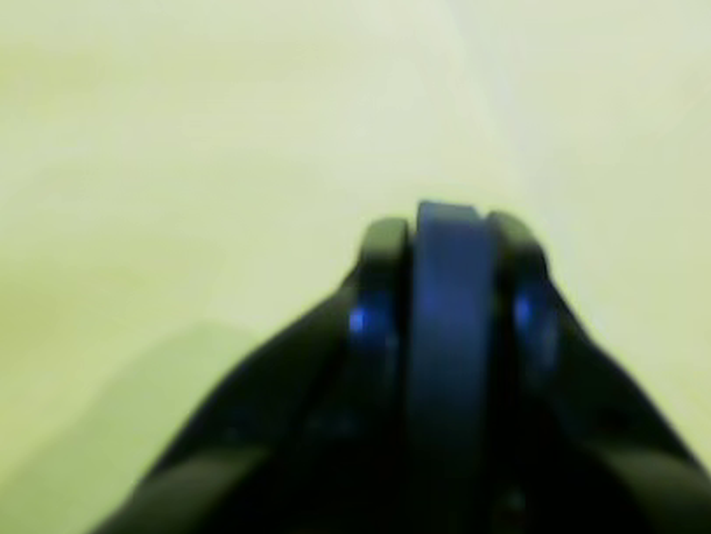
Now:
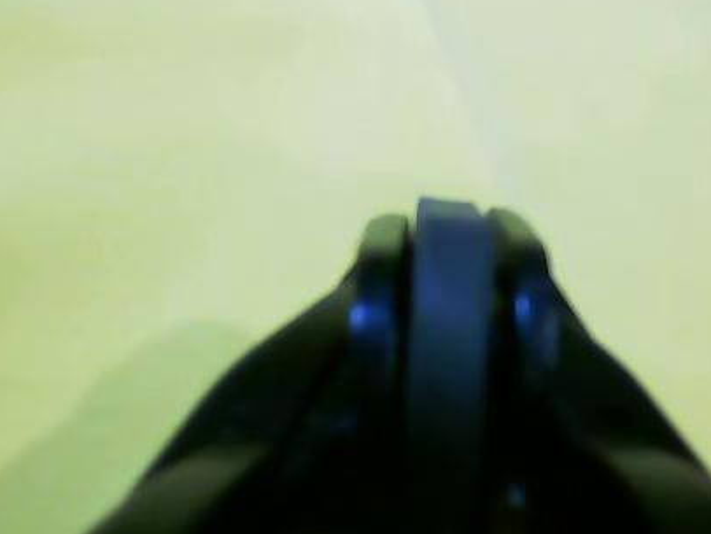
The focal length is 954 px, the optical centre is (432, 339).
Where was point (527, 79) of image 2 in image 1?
[552, 74]
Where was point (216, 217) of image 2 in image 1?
[242, 226]
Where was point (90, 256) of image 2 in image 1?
[117, 269]
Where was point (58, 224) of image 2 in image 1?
[85, 238]
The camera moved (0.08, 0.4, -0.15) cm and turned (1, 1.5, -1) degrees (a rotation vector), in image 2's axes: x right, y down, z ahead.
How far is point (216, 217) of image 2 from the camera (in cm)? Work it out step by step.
Match in image 1: (242, 226)
Lens distortion: small
Without the rotation = (242, 226) rotated by (-1, -1.5, 1) degrees = (218, 239)
Disparity in y = 239 - 217 = 22 px
Pixels from centre = 239 - 339 = -100 px
Depth = (focal length * move down - pixels from centre * move ahead) / disparity = (954 * 0.4 - (-100) * (-0.15)) / 22 = (381.6 - 15) / 22 = 366.6 / 22 = 16.7 cm
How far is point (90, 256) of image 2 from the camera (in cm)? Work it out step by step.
Match in image 1: (117, 269)
Lens distortion: small
Without the rotation = (117, 269) rotated by (-1, -1.5, 1) degrees = (91, 279)
Disparity in y = 279 - 256 = 23 px
Pixels from centre = 279 - 339 = -60 px
Depth = (focal length * move down - pixels from centre * move ahead) / disparity = (954 * 0.4 - (-60) * (-0.15)) / 23 = (381.6 - 9) / 23 = 372.6 / 23 = 16.2 cm
